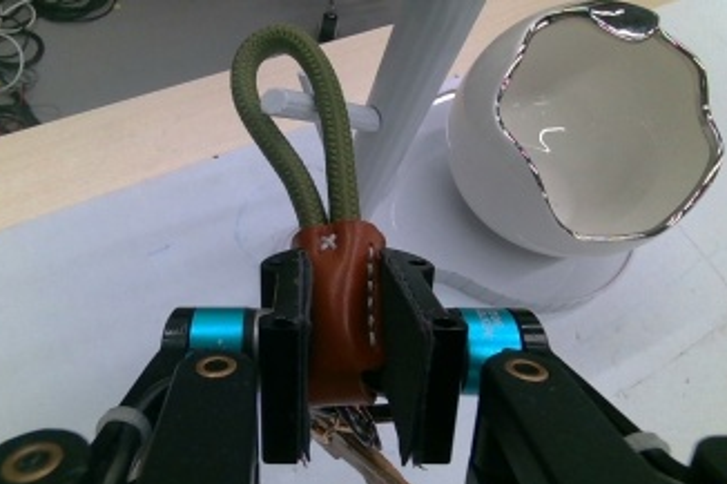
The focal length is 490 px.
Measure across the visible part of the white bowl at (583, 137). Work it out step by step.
Actual size ~ 13.7 cm
Opposite edges: (450, 163), (706, 101)
Size in pixels = sqrt((706 - 450)**2 + (163 - 101)**2) = 263 px
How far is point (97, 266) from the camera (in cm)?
26.8
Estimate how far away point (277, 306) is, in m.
0.079
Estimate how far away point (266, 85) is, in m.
0.360
